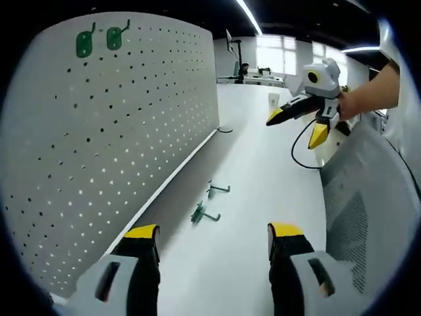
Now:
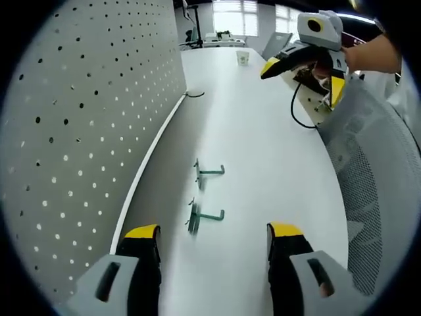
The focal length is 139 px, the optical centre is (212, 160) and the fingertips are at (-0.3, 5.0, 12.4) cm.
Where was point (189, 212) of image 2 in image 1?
[195, 209]
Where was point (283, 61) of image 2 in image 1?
[286, 111]
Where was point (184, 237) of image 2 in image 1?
[188, 225]
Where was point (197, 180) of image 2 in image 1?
[208, 191]
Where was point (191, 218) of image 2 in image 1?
[196, 213]
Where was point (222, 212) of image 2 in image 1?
[219, 216]
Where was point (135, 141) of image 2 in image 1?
[165, 163]
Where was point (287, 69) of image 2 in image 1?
[290, 117]
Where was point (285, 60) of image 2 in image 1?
[287, 111]
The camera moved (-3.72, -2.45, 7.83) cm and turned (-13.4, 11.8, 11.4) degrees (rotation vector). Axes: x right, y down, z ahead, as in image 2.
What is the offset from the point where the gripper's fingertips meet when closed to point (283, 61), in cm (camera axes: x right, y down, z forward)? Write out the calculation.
In image 1: (286, 111)
Lens distortion: too large to triangulate
Depth: about 15.7 cm
Right of the camera: about 11.3 cm
Down from the camera: about -15.8 cm
From the fingertips = (right, down, depth) - fingertips = (11.3, -15.8, 15.7) - (-0.3, 5.0, 12.4) = (11.6, -20.8, 3.3) cm
Between the fingers? no
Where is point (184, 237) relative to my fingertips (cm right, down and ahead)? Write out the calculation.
In image 1: (188, 225)
Lens distortion: significant, but it mostly cancels in the depth
Without the rotation = (188, 225) rotated by (13.4, -11.8, -11.4) degrees = (170, 197)
Shift in y = 197 - 237 = -40 px
Pixels from centre = 197 - 160 = 37 px
Depth = (focal length * move down - pixels from centre * move ahead) / shift = (139 * (-2.45) - 37 * 7.83) / (-40) = (-340.55 - 289.71) / (-40) = -630.26 / (-40) = 15.8 cm
Right of the camera: about -3.6 cm
Down from the camera: about 9.9 cm
From the fingertips = (right, down, depth) - fingertips = (-3.6, 9.9, 15.8) - (-0.3, 5.0, 12.4) = (-3.3, 4.9, 3.4) cm
Between the fingers? no
